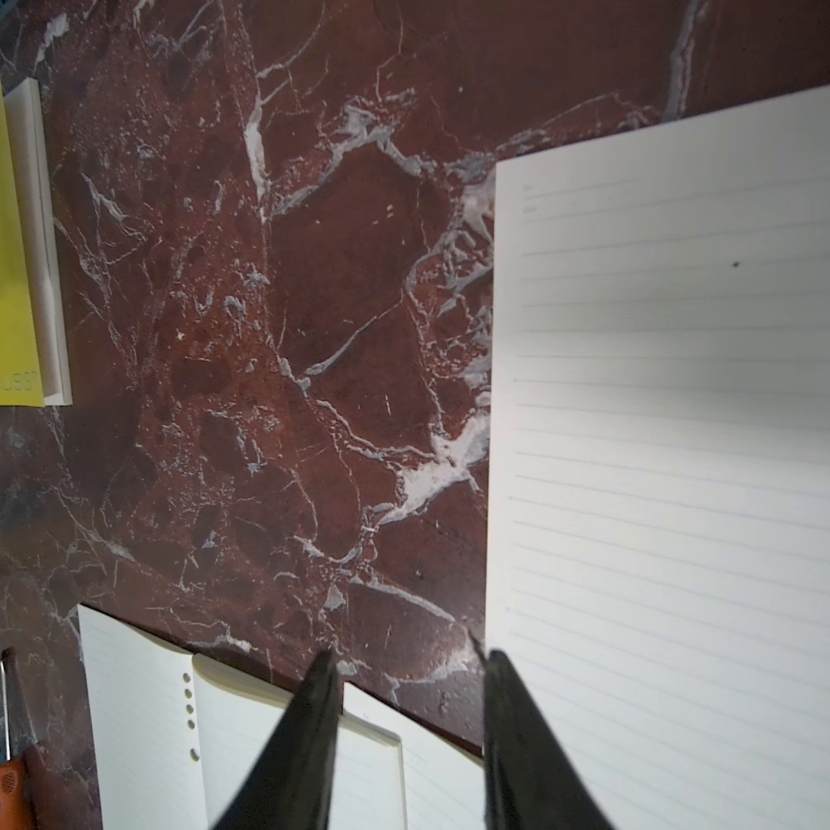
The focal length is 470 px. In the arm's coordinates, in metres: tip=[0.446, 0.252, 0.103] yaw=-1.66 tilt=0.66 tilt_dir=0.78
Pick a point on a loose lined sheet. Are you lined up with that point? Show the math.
Loose lined sheet: pixel (795, 431)
Where the gripper would land if lowered vertically: (531, 549)
Error right in the picture ≈ 0.072 m
Error up in the picture ≈ 0.044 m
Picture right, in the arm's axes = (cos(yaw), sin(yaw)) = (cos(-1.66), sin(-1.66)) = (-0.089, -0.996)
Picture up, in the arm's axes = (-sin(yaw), cos(yaw)) = (0.996, -0.089)
Move = error right · picture right + error up · picture up = 0.072 · (-0.089, -0.996) + 0.044 · (0.996, -0.089) = (0.037, -0.076) m
New position = tip + move = (0.446, 0.252) + (0.037, -0.076) = (0.483, 0.176) m
Length of the move = √(0.037² + (-0.076)²) = 0.085 m
Lined up (within 0.02 m)? 0.085 ≥ 0.02, so no
